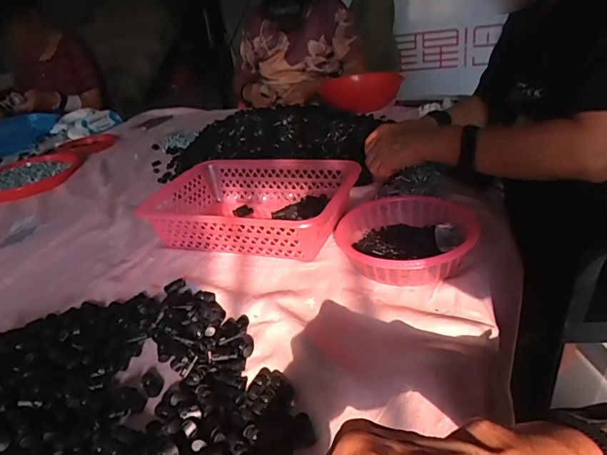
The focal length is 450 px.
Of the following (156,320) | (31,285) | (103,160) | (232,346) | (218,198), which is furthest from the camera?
(103,160)

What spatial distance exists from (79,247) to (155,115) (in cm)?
82.3

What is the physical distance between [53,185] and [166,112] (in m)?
0.532

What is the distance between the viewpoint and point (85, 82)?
155.3 cm

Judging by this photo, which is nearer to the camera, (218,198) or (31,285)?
(31,285)

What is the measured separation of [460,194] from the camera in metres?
0.701

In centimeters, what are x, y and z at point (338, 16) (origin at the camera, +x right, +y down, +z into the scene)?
(10.1, -60.3, 128.5)

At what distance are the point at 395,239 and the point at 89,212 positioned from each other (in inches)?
22.81

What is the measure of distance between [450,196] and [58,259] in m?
0.615

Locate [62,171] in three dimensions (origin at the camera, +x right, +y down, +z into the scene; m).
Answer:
(-0.559, -0.130, 1.044)

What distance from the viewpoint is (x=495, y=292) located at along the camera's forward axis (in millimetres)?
561

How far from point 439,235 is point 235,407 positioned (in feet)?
1.103

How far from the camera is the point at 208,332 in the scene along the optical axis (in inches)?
19.22

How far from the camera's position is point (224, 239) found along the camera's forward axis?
62.4 cm

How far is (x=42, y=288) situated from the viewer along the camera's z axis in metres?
0.640

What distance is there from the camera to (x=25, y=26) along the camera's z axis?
4.915 ft

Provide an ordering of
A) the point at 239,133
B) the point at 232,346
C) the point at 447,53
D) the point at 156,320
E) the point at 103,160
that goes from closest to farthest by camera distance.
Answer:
the point at 232,346 < the point at 156,320 < the point at 239,133 < the point at 103,160 < the point at 447,53

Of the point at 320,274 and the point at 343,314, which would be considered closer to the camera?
the point at 343,314

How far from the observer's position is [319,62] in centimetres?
136.3

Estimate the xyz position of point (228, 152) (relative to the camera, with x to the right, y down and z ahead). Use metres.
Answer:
(-0.146, -0.144, 0.870)

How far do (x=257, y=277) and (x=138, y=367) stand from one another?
182 mm

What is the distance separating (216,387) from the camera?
0.425m

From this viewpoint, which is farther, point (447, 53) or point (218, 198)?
point (447, 53)
